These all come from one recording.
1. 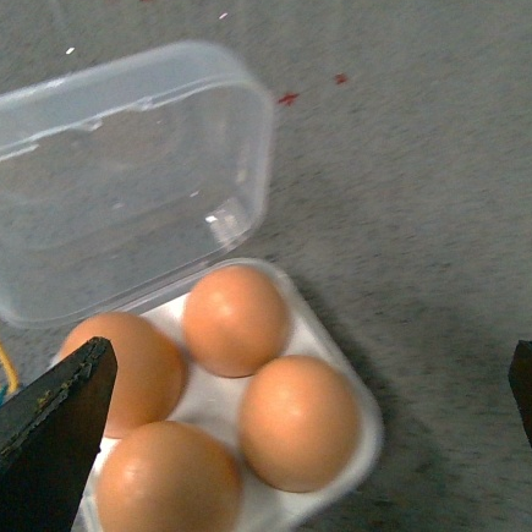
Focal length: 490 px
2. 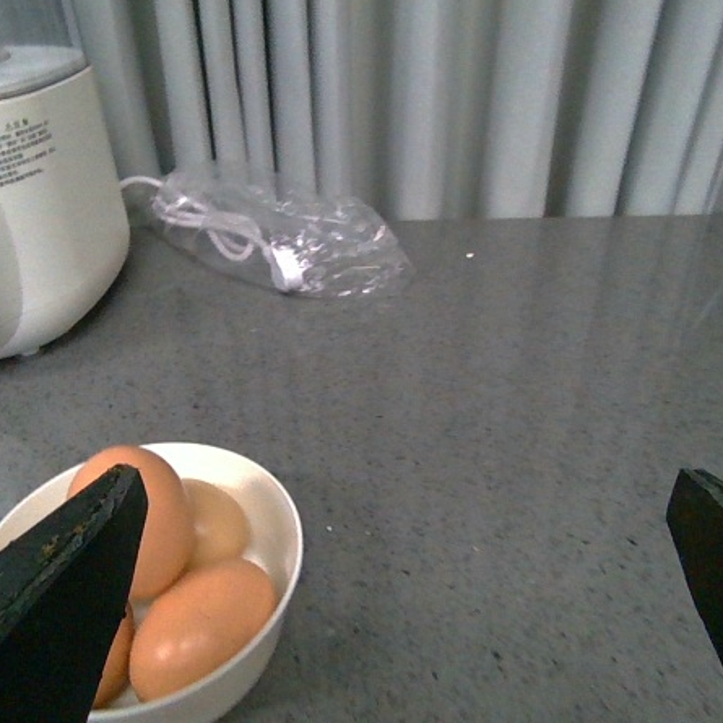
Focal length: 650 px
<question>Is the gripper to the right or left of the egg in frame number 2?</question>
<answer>right</answer>
